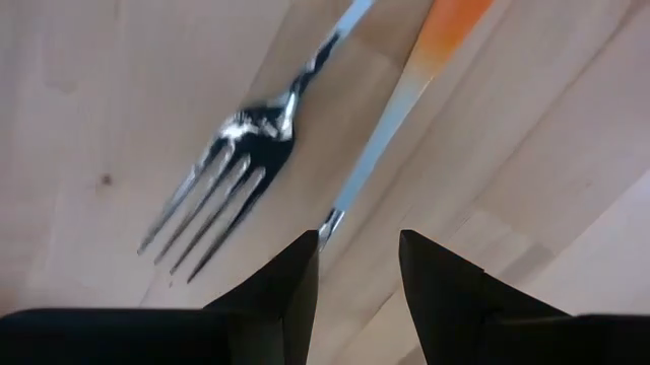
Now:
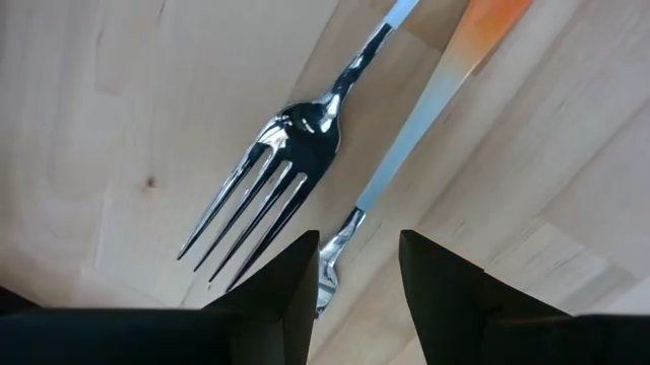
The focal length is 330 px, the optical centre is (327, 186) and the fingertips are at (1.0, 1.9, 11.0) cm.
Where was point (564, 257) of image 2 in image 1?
[495, 238]
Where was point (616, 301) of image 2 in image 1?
[538, 277]
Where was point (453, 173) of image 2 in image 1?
[400, 168]
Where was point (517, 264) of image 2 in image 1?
[457, 245]
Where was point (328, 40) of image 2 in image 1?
[283, 44]
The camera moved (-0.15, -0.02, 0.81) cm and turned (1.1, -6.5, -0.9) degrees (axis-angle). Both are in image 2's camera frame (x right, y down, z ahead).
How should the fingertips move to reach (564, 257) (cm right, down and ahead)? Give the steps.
In image 1: (495, 238)
Lens distortion: small
Corrected for the turn = (495, 238) rotated by (-1.1, 6.5, 0.9) degrees = (545, 251)
Shift in x = 545 − 564 = -19 px
Pixels from centre = 545 − 327 = 218 px
Depth = (focal length × move right − pixels from centre × move ahead) / shift = (330 × (-0.15) − 218 × 0.81) / (-19) = (-49.5 − 176.58) / (-19) = -226.08 / (-19) = 11.9 cm
Right of the camera = (x − centre x) × depth / focal length = (564 − 327) × 11.9 / 330 = 8.5 cm
Down from the camera = (y − centre y) × depth / focal length = (257 − 186) × 11.9 / 330 = 2.6 cm
Offset = (right, down, depth) − fingertips = (8.5, 2.6, 11.9) − (1.0, 1.9, 11.0) = (7.5, 0.7, 0.9) cm
Between the fingers? no
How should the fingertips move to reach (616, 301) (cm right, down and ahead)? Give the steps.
In image 1: (538, 277)
Lens distortion: small
Corrected for the turn = (538, 277) rotated by (-1.1, 6.5, 0.9) degrees = (595, 296)
Shift in x = 595 − 616 = -21 px
Pixels from centre = 595 − 327 = 268 px
Depth = (focal length × move right − pixels from centre × move ahead) / shift = (330 × (-0.15) − 268 × 0.81) / (-21) = (-49.5 − 217.08) / (-21) = -266.58 / (-21) = 12.7 cm
Right of the camera ≈ 11.3 cm
Down from the camera ≈ 4.5 cm
Offset = (right, down, depth) − fingertips = (11.3, 4.5, 12.7) − (1.0, 1.9, 11.0) = (10.3, 2.6, 1.7) cm
Between the fingers? no
